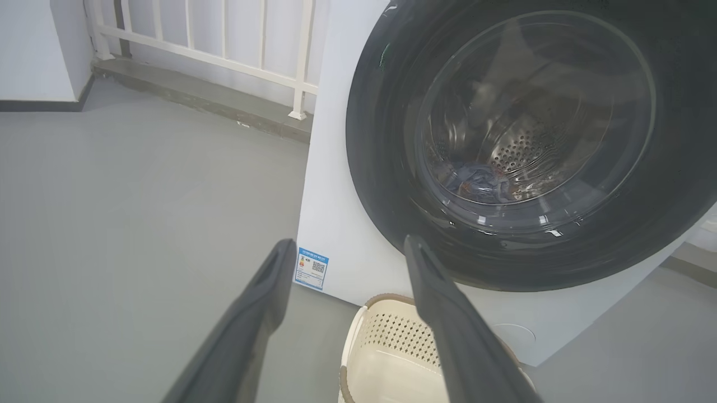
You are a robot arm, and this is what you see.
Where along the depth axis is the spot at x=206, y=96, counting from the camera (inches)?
Roughly 49.7 inches.
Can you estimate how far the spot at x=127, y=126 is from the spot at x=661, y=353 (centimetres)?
Roughly 206.6 centimetres.
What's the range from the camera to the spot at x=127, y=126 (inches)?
Roughly 43.4 inches.
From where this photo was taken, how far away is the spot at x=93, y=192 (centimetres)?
Roughly 75.6 centimetres.
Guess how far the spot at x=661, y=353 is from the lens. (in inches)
Roughly 30.0 inches.
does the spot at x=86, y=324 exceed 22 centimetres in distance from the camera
Yes.
